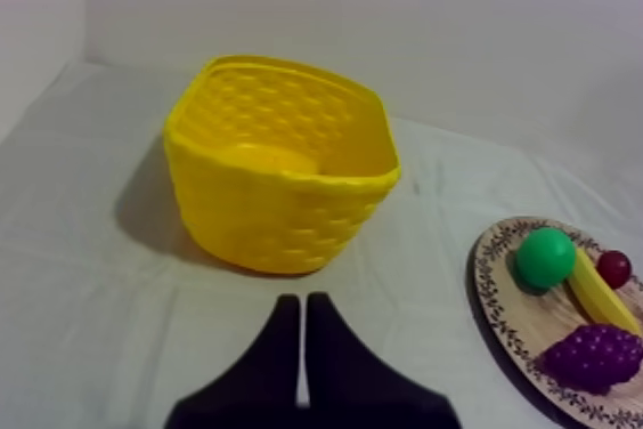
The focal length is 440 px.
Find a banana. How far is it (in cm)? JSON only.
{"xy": [602, 299], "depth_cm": 39.4}
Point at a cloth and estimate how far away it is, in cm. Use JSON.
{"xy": [46, 285], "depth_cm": 32.1}
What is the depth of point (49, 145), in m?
0.47
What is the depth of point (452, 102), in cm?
68.1
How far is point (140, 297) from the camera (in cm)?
33.7
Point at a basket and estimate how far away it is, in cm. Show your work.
Location: (273, 217)
Opposite edges: (163, 133), (384, 199)
Span in pixels = √((384 − 163)² + (199 − 133)²) = 231 px
Physical span ≈ 17.6 cm
Depth = focal length × physical span / span in pixels = 440 × 17.6 / 231 = 33.5 cm
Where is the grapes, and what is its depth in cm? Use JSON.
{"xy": [592, 357], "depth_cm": 31.2}
